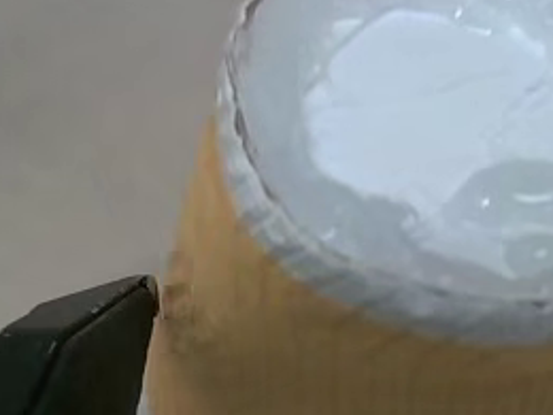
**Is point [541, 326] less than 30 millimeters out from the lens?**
no

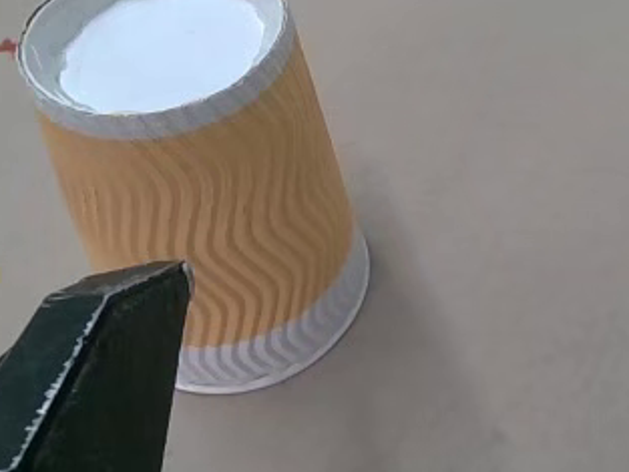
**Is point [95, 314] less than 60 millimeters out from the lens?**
no

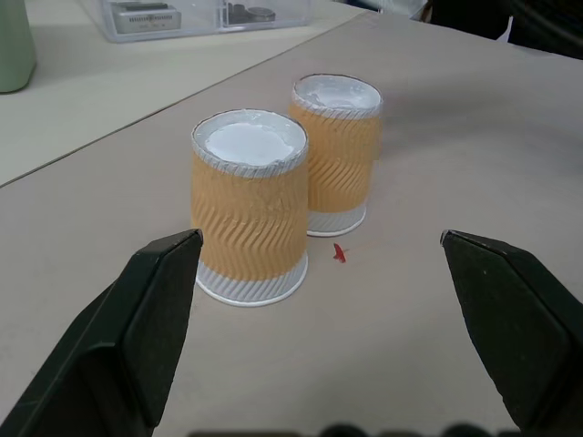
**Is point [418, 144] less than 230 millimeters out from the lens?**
no

